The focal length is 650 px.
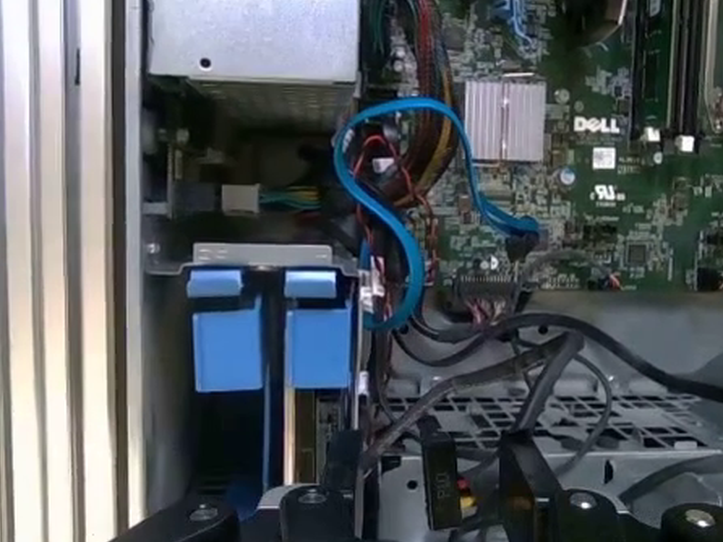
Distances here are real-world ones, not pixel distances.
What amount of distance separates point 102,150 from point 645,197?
30.2cm

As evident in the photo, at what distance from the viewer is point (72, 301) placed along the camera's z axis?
0.35 metres

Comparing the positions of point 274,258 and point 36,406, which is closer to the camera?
point 274,258

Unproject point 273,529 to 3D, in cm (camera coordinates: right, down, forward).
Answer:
(-1.5, 4.5, 11.4)

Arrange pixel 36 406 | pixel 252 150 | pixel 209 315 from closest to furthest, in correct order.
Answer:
pixel 209 315, pixel 252 150, pixel 36 406

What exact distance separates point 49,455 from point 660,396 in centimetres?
34.7

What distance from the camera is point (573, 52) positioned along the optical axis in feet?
1.12

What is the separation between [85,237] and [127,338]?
18.0 centimetres

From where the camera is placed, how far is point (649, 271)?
1.192ft

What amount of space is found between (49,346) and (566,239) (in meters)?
0.29

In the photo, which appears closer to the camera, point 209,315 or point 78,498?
point 209,315

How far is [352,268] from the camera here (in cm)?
21.5

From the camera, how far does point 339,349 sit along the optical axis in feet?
0.70

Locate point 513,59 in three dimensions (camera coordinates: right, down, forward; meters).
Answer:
(0.081, -0.114, 0.340)

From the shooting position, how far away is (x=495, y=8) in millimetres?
329

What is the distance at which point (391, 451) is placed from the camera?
0.28 metres

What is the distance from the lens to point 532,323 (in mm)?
355

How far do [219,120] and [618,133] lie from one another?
22.2 centimetres

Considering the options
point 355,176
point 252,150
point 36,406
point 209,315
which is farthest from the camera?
point 36,406

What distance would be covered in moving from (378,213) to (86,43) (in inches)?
8.21

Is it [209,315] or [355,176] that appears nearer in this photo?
[209,315]

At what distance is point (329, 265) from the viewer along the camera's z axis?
20.9 cm

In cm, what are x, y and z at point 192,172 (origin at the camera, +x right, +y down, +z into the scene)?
(-6.0, -3.5, 22.9)
